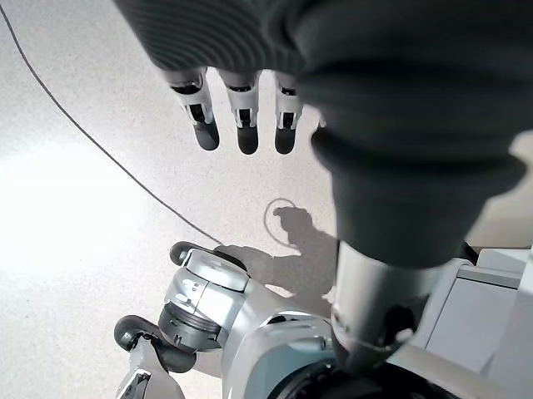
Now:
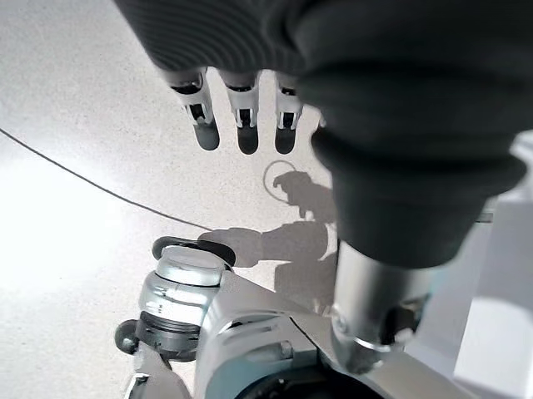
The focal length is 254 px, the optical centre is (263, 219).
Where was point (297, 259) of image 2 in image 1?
[305, 291]
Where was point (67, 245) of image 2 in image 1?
[94, 230]
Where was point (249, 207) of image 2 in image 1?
[268, 229]
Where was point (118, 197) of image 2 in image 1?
[152, 195]
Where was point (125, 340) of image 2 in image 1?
[126, 334]
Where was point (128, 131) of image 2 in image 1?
[176, 138]
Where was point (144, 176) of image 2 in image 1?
[180, 180]
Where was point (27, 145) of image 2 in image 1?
[85, 133]
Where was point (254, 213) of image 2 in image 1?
[272, 236]
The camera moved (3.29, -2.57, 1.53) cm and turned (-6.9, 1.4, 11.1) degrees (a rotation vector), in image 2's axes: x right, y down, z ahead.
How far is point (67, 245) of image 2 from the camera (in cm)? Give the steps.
Same point in image 1: (94, 230)
Lens distortion: small
Corrected for the turn = (94, 230) rotated by (6.9, -1.4, -11.1) degrees = (88, 233)
Parallax in x = 88 - 67 = 21 px
Pixels from centre = 88 - 263 = -175 px
Depth = (focal length * move right - pixels from centre * move ahead) / parallax = (254 * 3.29 - (-175) * 1.53) / 21 = (835.66 - (-267.75)) / 21 = 1103.41 / 21 = 52.5 cm
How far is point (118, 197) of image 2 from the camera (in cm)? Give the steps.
Same point in image 1: (152, 195)
Lens distortion: small
Corrected for the turn = (152, 195) rotated by (6.9, -1.4, -11.1) degrees = (137, 187)
Parallax in x = 137 - 118 = 19 px
Pixels from centre = 137 - 263 = -126 px
Depth = (focal length * move right - pixels from centre * move ahead) / parallax = (254 * 3.29 - (-126) * 1.53) / 19 = (835.66 - (-192.78)) / 19 = 1028.44 / 19 = 54.1 cm
